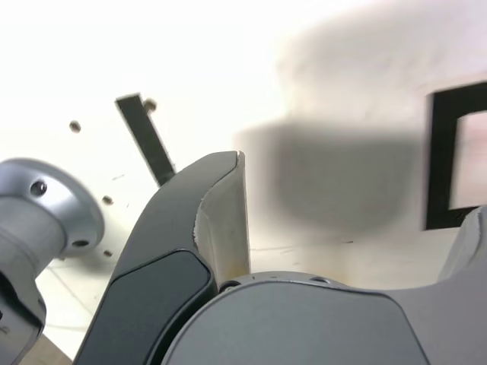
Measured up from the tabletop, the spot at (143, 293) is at 5.8 in.
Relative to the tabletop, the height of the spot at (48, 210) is 0.9 in.
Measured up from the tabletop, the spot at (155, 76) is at 0.0 in.
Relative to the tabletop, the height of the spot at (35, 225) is 1.5 in.
